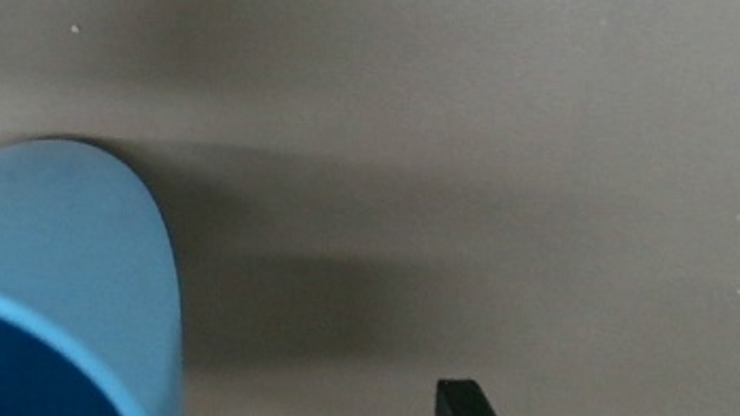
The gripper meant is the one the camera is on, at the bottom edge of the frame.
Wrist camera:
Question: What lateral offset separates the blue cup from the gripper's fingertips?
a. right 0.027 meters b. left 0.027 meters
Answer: b

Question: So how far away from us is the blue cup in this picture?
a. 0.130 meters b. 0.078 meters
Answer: a

